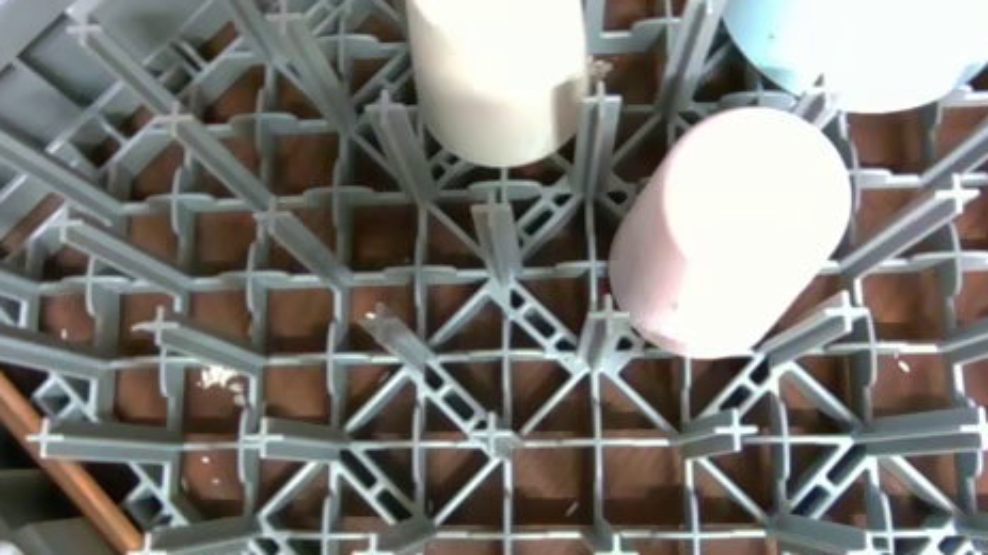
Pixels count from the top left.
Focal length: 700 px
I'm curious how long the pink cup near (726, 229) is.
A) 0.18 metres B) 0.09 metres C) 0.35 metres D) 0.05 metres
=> B)
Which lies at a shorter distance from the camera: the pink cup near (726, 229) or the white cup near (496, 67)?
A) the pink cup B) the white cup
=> A)
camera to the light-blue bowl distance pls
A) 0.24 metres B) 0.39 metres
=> A)
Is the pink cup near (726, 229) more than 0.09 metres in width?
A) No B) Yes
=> A)
